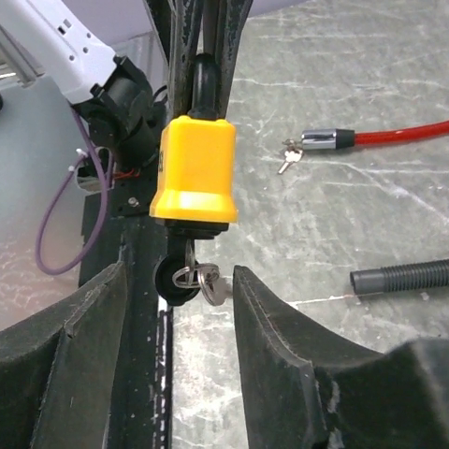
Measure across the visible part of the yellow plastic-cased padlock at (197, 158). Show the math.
Physical span ≈ 3.3 cm
Edges: (193, 220), (200, 120)
Span in the image = √((200 − 193)² + (220 − 120)²) = 100 px
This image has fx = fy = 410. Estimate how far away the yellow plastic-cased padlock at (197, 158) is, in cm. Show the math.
Depth = focal length × physical span / span in the image = 410 × 3.3 / 100 = 13.5 cm
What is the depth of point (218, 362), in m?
0.412
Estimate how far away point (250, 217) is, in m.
0.487
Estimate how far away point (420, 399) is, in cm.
3.2
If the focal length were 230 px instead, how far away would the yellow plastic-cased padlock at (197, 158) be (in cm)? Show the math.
Depth = focal length × physical span / span in the image = 230 × 3.3 / 100 = 7.6 cm
